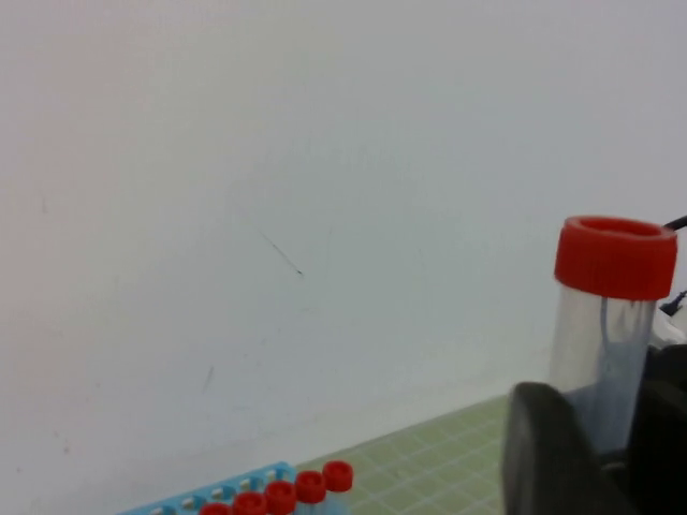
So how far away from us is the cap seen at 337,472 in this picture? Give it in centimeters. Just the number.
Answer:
53.8
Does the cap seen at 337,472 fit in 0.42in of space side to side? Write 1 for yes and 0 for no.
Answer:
0
